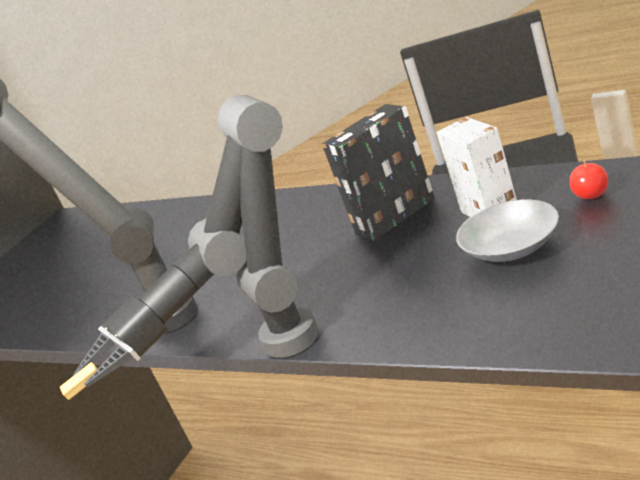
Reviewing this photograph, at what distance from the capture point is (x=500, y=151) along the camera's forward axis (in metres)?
1.485

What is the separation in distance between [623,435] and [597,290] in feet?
3.597

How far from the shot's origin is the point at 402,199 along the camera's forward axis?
5.392ft

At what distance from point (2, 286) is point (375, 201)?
0.954 m

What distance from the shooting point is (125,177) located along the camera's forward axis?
4237 millimetres

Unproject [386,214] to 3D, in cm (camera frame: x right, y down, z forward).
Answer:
(12.2, -4.7, 162.9)

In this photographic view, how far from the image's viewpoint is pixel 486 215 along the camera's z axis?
1.503 meters

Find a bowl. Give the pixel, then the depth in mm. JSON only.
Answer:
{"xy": [508, 230], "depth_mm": 1488}

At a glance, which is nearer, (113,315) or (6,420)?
(113,315)

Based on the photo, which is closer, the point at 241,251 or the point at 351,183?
the point at 241,251

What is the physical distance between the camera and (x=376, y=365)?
1.302 meters

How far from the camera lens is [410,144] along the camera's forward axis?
1.628m

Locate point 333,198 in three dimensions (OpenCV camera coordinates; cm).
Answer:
(2.8, -8.6, 184.4)

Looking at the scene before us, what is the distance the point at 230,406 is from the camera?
2.899m

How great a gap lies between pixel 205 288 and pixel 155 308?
380 mm

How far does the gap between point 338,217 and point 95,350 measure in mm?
604

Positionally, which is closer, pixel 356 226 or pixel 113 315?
pixel 113 315

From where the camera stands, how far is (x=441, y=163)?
282.4cm
